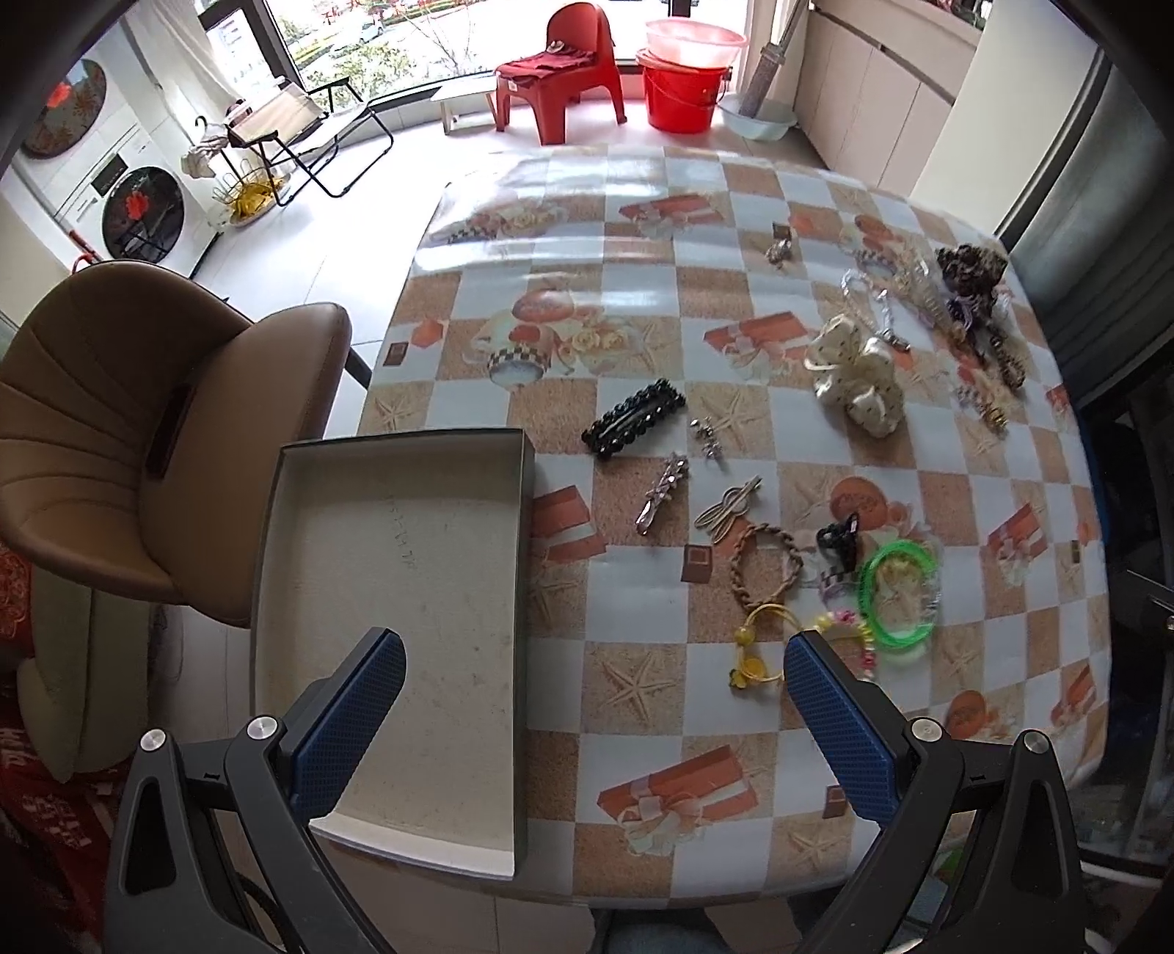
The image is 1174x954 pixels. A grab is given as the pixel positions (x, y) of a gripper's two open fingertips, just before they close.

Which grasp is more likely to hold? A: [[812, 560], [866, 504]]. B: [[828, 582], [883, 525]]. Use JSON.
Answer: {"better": "A", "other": "slips"}

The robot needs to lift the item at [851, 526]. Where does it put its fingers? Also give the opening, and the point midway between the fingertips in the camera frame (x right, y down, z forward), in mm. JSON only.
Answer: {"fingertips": [[794, 520], [884, 565]], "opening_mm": 82, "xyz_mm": [177, 30, 286]}

